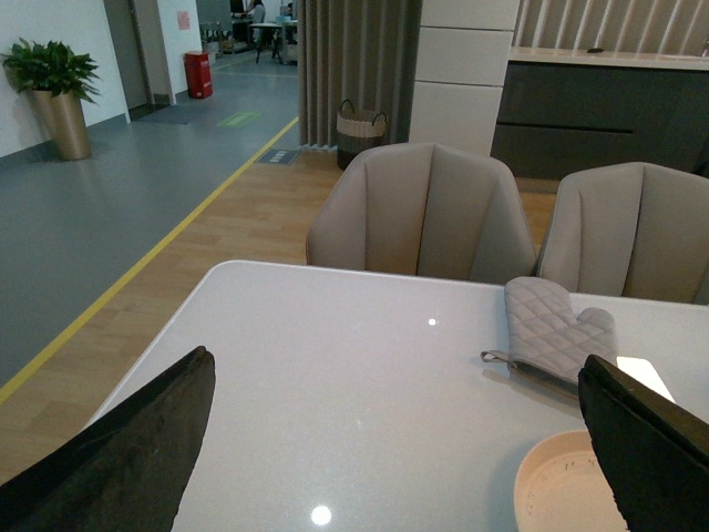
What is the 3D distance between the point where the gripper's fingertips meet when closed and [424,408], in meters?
0.470

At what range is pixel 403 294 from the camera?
75.8 centimetres

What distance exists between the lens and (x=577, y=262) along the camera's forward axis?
0.870 m

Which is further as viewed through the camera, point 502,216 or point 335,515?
point 502,216

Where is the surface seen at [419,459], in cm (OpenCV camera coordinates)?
(7.1, 20.4, 48.1)

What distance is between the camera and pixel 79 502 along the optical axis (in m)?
0.059

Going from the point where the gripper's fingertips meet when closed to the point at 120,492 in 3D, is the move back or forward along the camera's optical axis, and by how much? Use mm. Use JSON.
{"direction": "back", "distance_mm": 34}

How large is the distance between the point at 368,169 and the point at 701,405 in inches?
25.64

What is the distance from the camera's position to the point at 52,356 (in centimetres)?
148.3

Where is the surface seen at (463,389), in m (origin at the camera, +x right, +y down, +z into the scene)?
(0.141, 0.151, 0.570)

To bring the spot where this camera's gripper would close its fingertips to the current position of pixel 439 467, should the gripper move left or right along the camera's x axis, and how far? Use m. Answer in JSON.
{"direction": "right", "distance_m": 0.082}

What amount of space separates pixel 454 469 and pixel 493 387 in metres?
0.140

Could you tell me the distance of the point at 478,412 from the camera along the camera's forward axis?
0.536 metres

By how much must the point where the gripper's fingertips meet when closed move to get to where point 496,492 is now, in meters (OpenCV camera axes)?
(0.137, 0.203, 0.346)

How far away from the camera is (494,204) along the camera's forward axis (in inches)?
35.09

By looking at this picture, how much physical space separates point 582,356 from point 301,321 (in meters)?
0.401

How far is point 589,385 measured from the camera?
9.6 cm

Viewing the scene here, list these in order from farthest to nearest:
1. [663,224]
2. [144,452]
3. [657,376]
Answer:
[663,224] → [657,376] → [144,452]

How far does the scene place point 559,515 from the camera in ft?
1.380

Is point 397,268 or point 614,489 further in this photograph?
point 397,268

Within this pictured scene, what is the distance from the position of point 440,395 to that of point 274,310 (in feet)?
0.973

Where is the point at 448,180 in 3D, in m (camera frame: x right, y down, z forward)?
(0.192, -0.188, 0.905)

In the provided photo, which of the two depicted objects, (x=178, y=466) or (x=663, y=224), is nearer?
(x=178, y=466)

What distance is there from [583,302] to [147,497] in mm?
800

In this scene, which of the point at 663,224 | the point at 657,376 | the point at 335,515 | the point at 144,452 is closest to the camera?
the point at 144,452

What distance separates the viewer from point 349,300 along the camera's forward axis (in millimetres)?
740

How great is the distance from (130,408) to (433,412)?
501 millimetres
